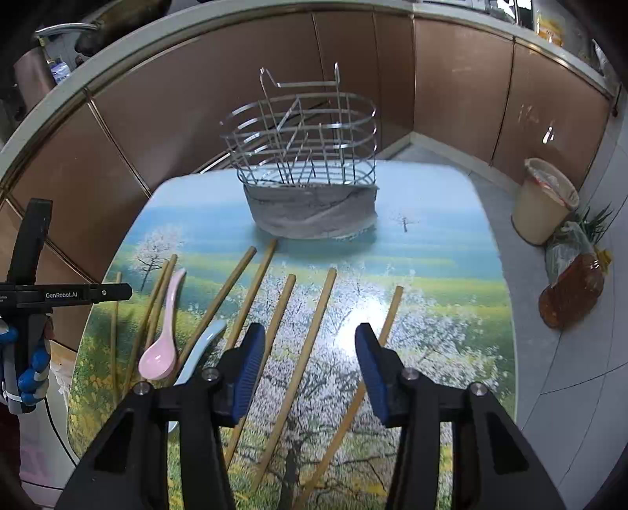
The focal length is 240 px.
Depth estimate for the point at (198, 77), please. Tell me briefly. About 13.7 inches.
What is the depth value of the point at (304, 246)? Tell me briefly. 10.9 inches from the camera.
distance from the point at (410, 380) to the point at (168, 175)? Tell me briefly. Close to 22.2 inches.
